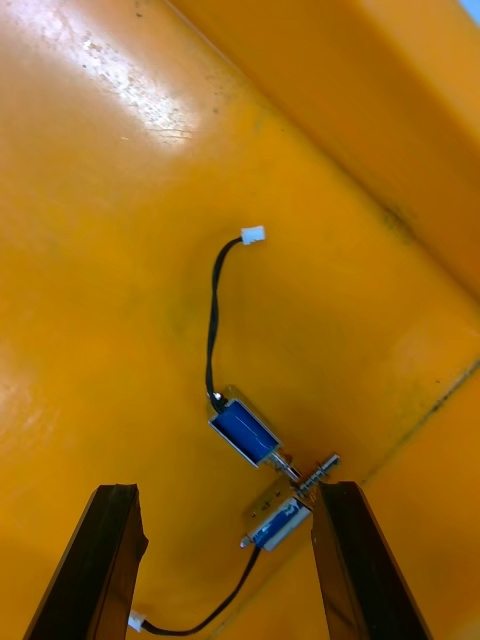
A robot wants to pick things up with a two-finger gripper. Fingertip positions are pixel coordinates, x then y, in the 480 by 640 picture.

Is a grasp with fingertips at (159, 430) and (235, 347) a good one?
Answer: No

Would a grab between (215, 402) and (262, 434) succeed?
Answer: No

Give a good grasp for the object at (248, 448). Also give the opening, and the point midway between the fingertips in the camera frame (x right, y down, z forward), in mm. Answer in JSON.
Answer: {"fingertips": [[207, 445], [274, 388]], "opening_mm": 38, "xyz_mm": [4, 46, 167]}

